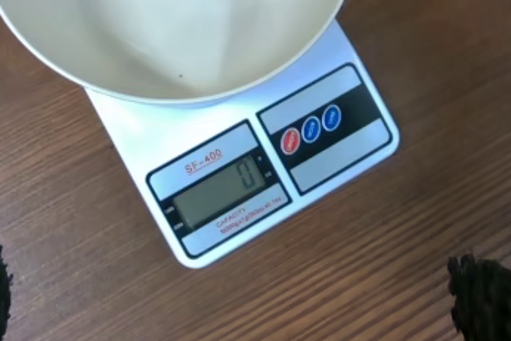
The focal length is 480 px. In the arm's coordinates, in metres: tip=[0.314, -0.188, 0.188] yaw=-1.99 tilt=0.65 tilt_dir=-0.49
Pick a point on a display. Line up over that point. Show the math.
Display: at (235, 182)
Where the gripper would land: (220, 229)
Offset right in the picture ≈ 0.008 m
Offset up in the picture ≈ 0.027 m
Picture right, in the arm's axes = (cos(yaw), sin(yaw)) = (cos(-1.99), sin(-1.99)) = (-0.407, -0.913)
Picture up, in the arm's axes = (-sin(yaw), cos(yaw)) = (0.913, -0.407)
Move = offset right * picture right + offset up * picture up = 0.008 * (-0.407, -0.913) + 0.027 * (0.913, -0.407) = (0.021, -0.018) m
Target = tip + move = (0.314, -0.188) + (0.021, -0.018) = (0.335, -0.206) m
Distance to move = sqrt(0.021^2 + (-0.018)^2) = 0.028 m
Lined up before moving (within 0.02 m)? 0.028 >= 0.02, so no
